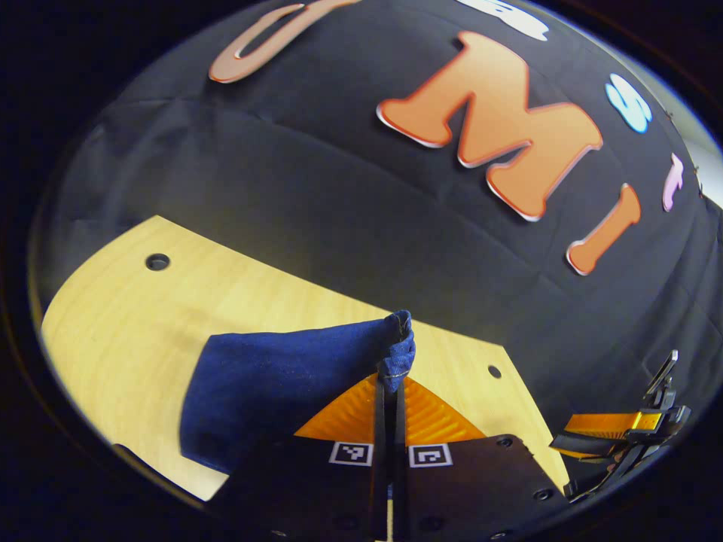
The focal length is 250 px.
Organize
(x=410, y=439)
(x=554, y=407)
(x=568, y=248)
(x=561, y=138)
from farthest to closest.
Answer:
(x=554, y=407), (x=568, y=248), (x=561, y=138), (x=410, y=439)

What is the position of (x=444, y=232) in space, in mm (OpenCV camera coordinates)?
(154, -84, 426)

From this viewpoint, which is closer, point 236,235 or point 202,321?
point 202,321

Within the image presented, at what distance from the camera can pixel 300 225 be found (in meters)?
0.43

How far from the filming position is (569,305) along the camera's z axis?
54.2 cm

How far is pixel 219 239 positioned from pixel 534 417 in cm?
94.5

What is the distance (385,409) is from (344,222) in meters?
0.38

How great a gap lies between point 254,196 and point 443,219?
0.35m

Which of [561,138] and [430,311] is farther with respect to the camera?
[430,311]

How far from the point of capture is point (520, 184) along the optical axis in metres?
0.34

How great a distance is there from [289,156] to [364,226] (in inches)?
7.65

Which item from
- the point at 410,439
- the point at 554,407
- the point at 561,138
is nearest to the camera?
the point at 410,439

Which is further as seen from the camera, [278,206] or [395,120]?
[278,206]

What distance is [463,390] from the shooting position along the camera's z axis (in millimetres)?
443

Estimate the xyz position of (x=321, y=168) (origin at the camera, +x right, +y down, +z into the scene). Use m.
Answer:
(-0.069, -0.189, 0.360)

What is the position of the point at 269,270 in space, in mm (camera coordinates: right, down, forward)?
(-211, -2, 522)

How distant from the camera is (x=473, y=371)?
51.6cm

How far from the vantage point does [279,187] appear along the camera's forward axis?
0.38 m

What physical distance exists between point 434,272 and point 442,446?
0.46 m

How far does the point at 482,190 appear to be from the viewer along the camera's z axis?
1.181ft

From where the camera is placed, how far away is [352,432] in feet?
0.24

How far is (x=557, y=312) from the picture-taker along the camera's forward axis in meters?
0.56

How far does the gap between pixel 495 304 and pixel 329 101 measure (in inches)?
24.87
